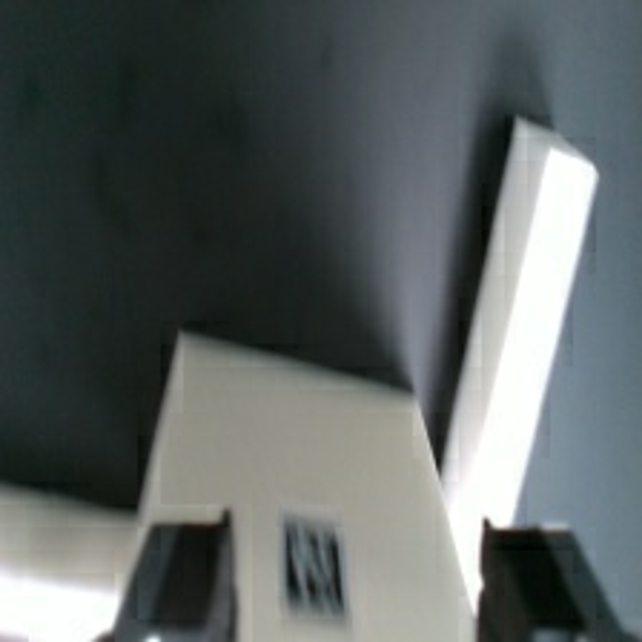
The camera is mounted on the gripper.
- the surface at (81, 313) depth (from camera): 21.0 cm
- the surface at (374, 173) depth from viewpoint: 20.4 cm
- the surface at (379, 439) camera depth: 20.1 cm
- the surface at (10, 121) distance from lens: 18.7 cm
